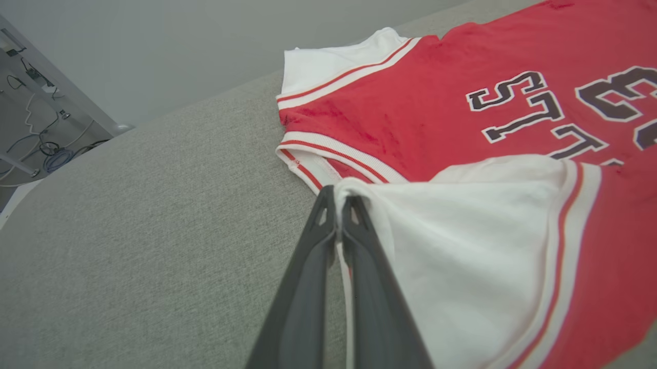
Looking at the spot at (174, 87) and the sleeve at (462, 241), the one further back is the spot at (174, 87).
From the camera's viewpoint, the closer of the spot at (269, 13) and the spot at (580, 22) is the spot at (580, 22).
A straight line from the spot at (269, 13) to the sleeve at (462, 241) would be 50 cm long.
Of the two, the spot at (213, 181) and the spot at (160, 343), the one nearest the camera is the spot at (160, 343).
